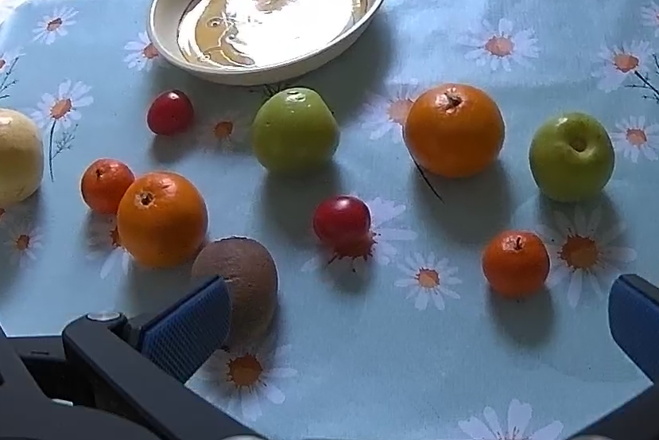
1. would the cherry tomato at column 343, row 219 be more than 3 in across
No.
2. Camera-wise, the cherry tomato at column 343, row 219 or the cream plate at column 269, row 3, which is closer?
cherry tomato
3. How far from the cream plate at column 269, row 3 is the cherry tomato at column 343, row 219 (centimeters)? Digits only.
23.5
